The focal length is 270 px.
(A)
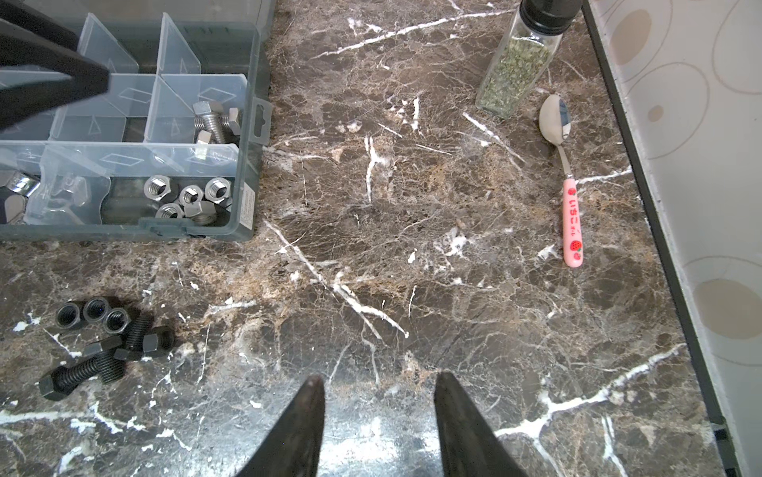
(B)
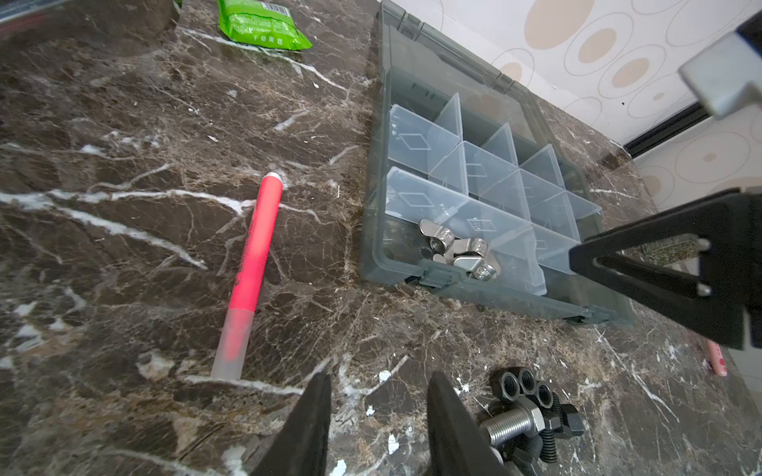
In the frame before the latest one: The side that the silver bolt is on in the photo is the left.
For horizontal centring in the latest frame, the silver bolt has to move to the left.
